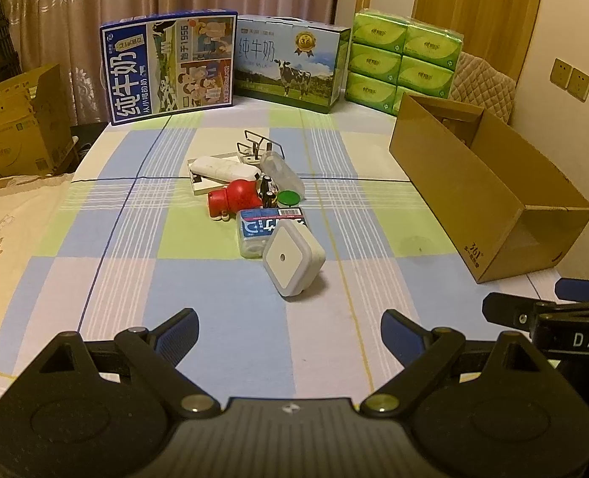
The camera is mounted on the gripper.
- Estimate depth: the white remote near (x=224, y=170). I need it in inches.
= 18
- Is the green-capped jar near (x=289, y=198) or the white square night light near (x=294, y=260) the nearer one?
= white square night light
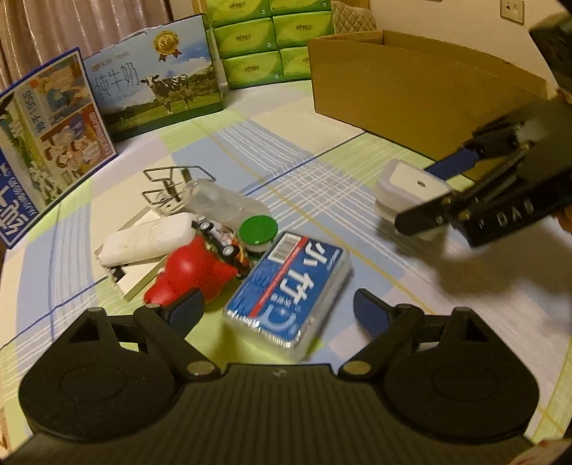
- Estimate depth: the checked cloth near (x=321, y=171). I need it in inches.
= 12
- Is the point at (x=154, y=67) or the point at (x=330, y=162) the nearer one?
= point at (x=330, y=162)
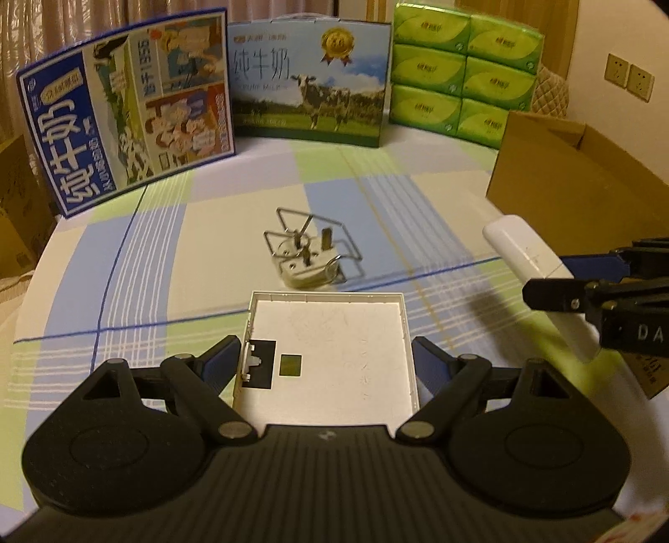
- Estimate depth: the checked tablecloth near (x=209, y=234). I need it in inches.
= 12
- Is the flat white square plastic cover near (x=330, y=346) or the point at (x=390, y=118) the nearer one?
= flat white square plastic cover near (x=330, y=346)
